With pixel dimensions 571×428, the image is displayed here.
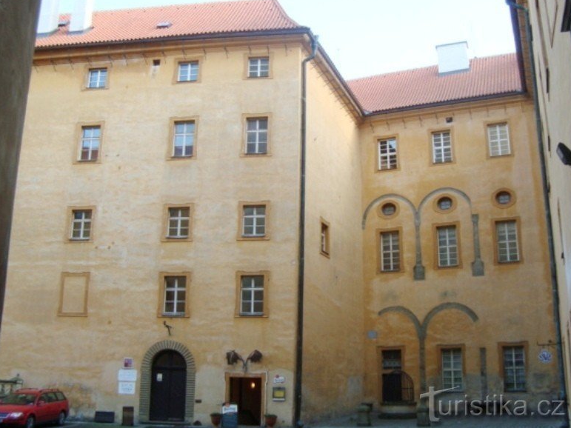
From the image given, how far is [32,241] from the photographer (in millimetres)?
25590

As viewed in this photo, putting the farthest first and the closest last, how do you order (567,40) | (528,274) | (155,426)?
1. (528,274)
2. (155,426)
3. (567,40)

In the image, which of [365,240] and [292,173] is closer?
[292,173]

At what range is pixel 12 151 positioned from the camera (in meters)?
4.43

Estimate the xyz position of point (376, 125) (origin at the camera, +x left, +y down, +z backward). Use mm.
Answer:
(-4190, -4069, -31660)

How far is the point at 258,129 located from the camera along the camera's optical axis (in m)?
25.7

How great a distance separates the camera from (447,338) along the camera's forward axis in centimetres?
2750

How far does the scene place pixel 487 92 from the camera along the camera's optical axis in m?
30.2

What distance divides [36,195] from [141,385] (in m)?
8.41

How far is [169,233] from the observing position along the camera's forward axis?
25.0 m

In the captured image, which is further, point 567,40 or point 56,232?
point 56,232

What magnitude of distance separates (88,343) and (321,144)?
11356 mm

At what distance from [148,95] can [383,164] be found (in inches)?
427

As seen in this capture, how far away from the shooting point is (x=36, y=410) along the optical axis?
69.3ft

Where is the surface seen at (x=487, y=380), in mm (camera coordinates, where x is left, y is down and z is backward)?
(-7882, 6481, -26637)

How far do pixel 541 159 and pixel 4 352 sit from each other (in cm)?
2039

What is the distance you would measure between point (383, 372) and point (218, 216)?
9.82 meters

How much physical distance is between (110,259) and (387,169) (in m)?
12.8

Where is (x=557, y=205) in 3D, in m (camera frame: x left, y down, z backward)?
(-6.25, -0.20, -15.76)

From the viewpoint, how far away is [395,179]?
30314 millimetres

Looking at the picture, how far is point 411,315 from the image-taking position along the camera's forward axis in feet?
92.5

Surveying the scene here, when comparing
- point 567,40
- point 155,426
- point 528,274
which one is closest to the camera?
point 567,40

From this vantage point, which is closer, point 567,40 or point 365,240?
point 567,40
